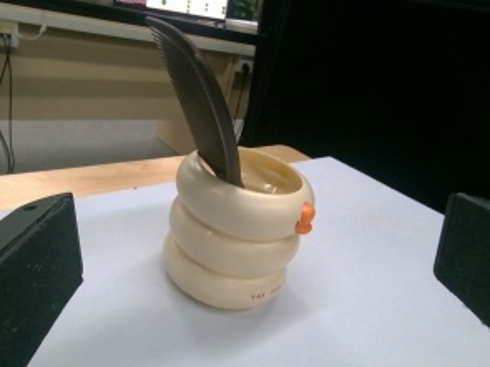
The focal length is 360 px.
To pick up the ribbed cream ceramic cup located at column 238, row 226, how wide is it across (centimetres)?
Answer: Just about 9.4 centimetres.
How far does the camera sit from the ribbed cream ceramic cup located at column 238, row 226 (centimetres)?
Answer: Maybe 23.3 centimetres.
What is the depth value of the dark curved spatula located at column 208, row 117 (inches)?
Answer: Approximately 7.7 inches.
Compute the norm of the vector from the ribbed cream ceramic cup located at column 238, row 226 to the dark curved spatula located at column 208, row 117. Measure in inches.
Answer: I'd say 3.0 inches.
